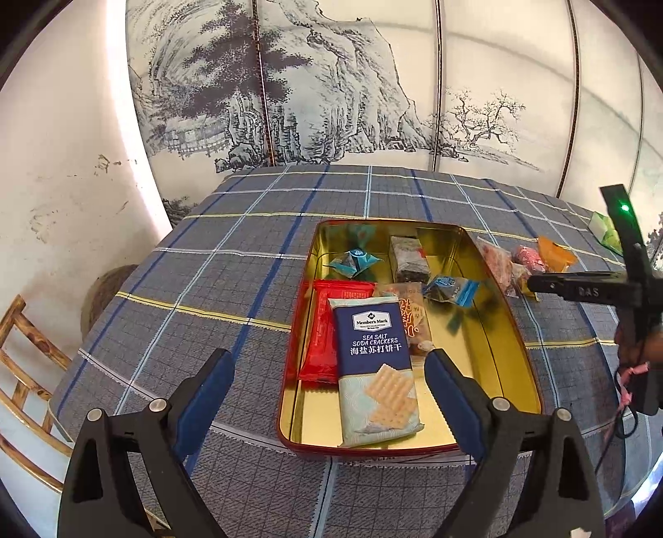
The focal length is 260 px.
> How far apart, point to point, are the grey bar at [408, 259] and the blue soda cracker pack at [375, 364] (meters)? No need to be exact. Leave out the unit.
0.13
> Is it more than 0.3 m from the camera to the red pack at [327, 327]? Write 1 for yes and 0 for no.
0
> Which is nearer to us in this shot, the blue soda cracker pack at [375, 364] or the grey bar at [408, 259]?
blue soda cracker pack
> The plaid tablecloth at [207, 282] to the spot at [418, 308], how far (meters)? No need to be exact. Leave out the unit.
0.25
> Depth estimate for the plaid tablecloth at [207, 282], please. (in meters) No need to be exact. Leave out the unit.
0.29
> What's the distance to the spot at [218, 469] from the camera position (meters)? No need to be exact. Leave out the unit.
0.14
